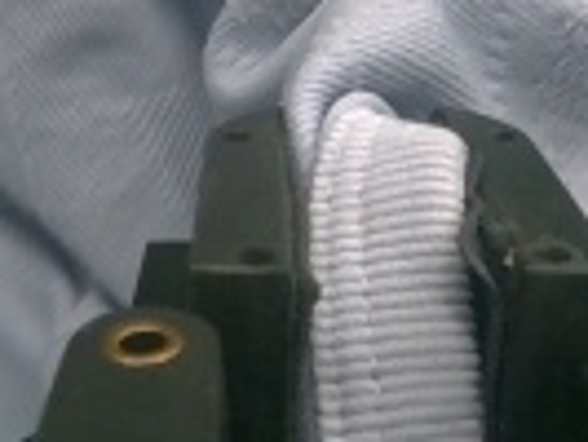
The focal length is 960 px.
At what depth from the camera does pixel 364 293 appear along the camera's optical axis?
87 mm

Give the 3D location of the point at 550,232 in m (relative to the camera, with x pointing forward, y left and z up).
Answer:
(0.080, -0.021, -0.001)

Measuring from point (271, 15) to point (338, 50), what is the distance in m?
0.017

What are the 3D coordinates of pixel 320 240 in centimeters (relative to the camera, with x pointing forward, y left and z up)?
(8.9, -0.2, -0.2)

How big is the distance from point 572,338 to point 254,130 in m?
0.039

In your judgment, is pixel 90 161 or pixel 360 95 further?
pixel 90 161

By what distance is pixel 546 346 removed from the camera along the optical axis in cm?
7.7

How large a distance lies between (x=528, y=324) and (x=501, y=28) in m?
0.048

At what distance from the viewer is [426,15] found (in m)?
0.109

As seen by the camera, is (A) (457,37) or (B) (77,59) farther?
(B) (77,59)

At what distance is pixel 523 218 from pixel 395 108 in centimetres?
3.5

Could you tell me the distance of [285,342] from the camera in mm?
76

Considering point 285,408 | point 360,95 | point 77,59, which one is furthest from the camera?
point 77,59

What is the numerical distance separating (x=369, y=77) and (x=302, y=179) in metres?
0.021

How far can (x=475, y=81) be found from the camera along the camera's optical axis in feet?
0.379

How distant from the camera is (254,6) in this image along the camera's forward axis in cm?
12.3

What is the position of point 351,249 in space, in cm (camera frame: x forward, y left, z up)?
(8.8, -0.5, -0.2)

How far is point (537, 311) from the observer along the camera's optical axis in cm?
7.6

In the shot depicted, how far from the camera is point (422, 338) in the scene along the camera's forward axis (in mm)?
85

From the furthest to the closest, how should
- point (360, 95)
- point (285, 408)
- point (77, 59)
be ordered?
point (77, 59)
point (360, 95)
point (285, 408)

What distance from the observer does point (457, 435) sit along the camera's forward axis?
0.083 metres

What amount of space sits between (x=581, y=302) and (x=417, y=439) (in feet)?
0.060
